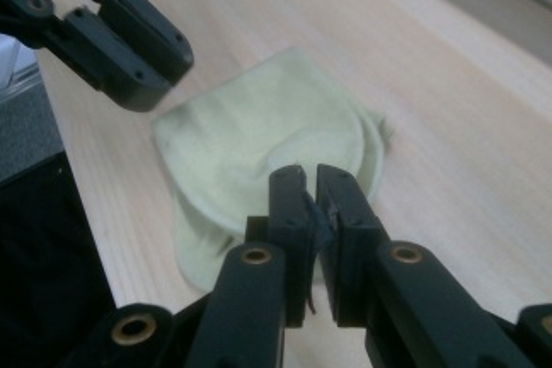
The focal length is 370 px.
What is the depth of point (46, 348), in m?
0.223
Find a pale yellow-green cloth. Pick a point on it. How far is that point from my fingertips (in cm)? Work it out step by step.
Where the fingertips would meet: pixel (302, 191), depth ≈ 11.2 cm
Pale yellow-green cloth: pixel (280, 118), depth ≈ 17.2 cm
Ahead = object depth - fingertip depth = 17.2 - 11.2 = 6.0 cm
Right of the fingertips ≈ -0.6 cm
Down from the fingertips ≈ -3.1 cm
Distance = √(ahead² + right² + down²) = √(6.0² + (-0.6)² + (-3.1)²) = 6.8 cm
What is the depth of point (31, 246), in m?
0.255
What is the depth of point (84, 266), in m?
0.246
